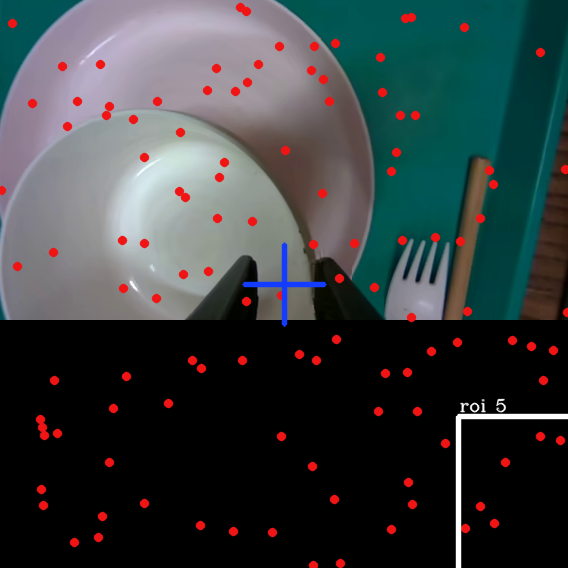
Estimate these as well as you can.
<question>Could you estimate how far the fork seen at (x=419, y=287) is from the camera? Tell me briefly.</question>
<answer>14.9 centimeters or so.</answer>
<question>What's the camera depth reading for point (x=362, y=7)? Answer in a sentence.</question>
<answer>It's 15.1 centimeters away.</answer>
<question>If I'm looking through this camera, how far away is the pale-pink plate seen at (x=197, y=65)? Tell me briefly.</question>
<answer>Approximately 16.1 centimeters.</answer>
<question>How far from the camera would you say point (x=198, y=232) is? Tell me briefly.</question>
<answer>16.2 centimeters.</answer>
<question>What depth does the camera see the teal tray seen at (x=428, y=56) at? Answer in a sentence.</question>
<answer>I'd say 14.7 centimeters.</answer>
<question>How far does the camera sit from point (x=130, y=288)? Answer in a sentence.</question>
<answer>The depth is 16.2 centimeters.</answer>
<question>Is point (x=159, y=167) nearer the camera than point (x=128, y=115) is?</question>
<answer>No</answer>
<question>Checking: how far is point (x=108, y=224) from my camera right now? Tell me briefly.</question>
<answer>Roughly 15.9 centimeters from the viewpoint.</answer>
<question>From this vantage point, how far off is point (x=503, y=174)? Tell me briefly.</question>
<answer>Roughly 14.1 centimeters from the viewpoint.</answer>
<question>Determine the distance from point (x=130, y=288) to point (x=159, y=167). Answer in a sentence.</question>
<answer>It comes to 6.2 centimeters.</answer>
